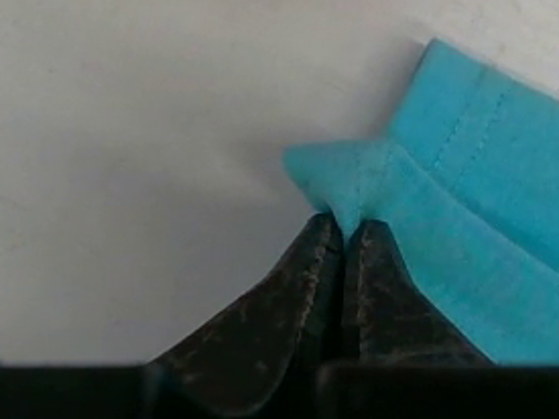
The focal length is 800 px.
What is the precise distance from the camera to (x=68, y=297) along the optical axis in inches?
6.93

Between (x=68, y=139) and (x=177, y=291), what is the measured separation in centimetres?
4.0

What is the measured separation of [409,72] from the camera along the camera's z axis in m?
0.172

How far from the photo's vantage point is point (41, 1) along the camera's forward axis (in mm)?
176

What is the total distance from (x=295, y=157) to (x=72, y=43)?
54mm

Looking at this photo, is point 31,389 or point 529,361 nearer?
point 31,389

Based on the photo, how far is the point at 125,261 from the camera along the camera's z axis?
0.575 feet

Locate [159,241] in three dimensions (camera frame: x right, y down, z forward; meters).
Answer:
(-0.025, 0.006, 0.175)

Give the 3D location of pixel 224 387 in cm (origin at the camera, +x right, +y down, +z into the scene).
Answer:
(-0.5, 1.6, 7.6)

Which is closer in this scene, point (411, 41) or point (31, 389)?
point (31, 389)

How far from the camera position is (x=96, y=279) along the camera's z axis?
0.576ft

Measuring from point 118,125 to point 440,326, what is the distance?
10.3 centimetres

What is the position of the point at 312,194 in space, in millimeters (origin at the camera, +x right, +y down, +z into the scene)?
(7, -3, 169)

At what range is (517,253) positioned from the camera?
16.9cm

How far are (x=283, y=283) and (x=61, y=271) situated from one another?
80 millimetres

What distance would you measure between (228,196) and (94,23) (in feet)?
0.156

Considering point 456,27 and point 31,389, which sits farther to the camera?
point 456,27

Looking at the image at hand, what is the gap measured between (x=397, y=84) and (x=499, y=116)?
0.023m

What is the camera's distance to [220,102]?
17.4 centimetres

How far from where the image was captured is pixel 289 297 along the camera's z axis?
4.13 inches

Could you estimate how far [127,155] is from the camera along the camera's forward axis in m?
0.175
